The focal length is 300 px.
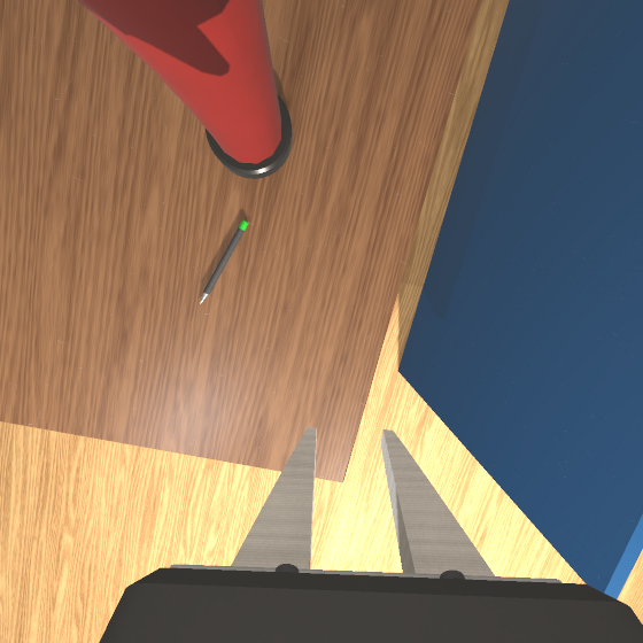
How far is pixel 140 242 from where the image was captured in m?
0.342

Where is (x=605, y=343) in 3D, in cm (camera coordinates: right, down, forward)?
(38.3, 3.0, 40.0)

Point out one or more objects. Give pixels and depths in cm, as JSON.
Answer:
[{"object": "pen", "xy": [224, 258], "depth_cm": 34.3}]

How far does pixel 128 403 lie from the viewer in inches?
14.83

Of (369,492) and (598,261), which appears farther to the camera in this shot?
(369,492)

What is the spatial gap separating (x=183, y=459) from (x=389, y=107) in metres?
1.237

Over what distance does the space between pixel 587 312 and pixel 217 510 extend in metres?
1.308

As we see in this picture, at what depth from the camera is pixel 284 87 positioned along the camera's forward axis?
32.1cm

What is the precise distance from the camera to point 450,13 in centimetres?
31.7

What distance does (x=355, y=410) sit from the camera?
0.395 meters

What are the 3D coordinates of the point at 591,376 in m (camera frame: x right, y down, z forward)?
(0.371, 0.075, 0.408)

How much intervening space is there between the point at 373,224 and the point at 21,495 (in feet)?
5.206

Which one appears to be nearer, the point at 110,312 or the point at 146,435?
the point at 110,312

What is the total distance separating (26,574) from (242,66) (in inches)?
73.90

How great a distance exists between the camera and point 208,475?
44.42 inches

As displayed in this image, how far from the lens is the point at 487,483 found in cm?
120.2

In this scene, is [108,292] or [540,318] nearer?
[108,292]

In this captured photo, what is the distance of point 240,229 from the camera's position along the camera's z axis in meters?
0.339
